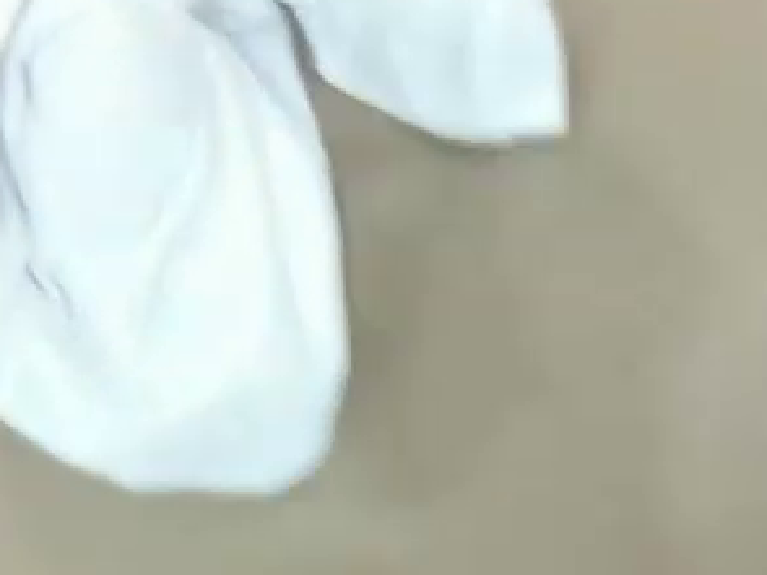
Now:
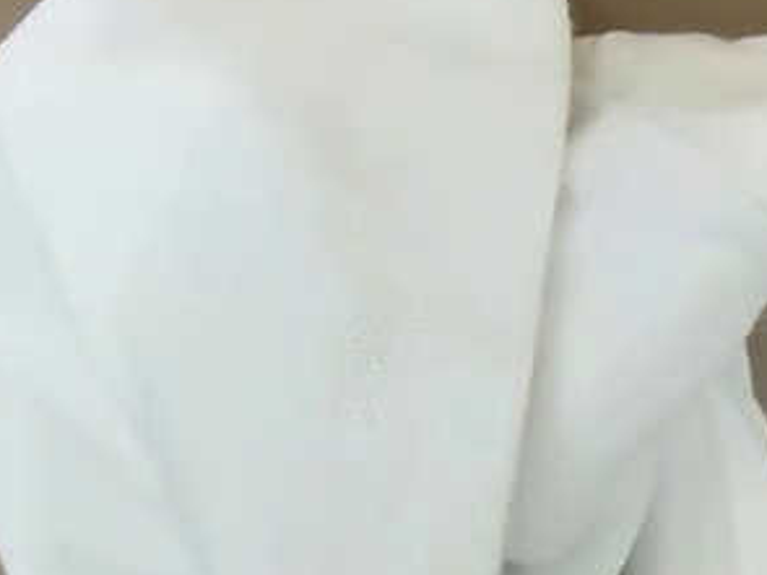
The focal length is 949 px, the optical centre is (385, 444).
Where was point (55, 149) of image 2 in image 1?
out of view
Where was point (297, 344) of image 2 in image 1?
out of view
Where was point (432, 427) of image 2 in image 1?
out of view
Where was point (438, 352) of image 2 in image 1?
out of view
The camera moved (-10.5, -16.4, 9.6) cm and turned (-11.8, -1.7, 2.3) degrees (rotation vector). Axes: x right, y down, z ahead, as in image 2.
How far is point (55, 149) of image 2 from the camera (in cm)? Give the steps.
Match in image 1: out of view, so can't triangulate
Depth by eye ≈ 11.7 cm
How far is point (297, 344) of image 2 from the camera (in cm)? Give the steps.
Match in image 1: out of view, so can't triangulate
Depth by eye ≈ 10.8 cm
